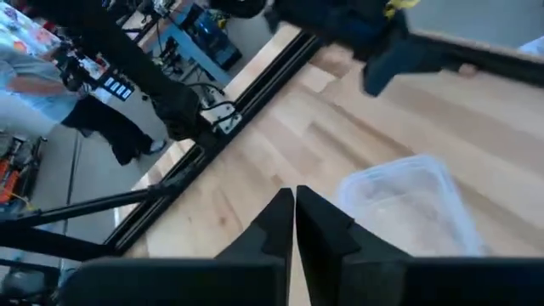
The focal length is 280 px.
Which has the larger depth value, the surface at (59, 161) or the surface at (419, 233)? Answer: Probably the surface at (59, 161).
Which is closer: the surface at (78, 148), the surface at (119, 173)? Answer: the surface at (119, 173)
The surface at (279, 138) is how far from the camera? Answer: Looks like 0.5m.
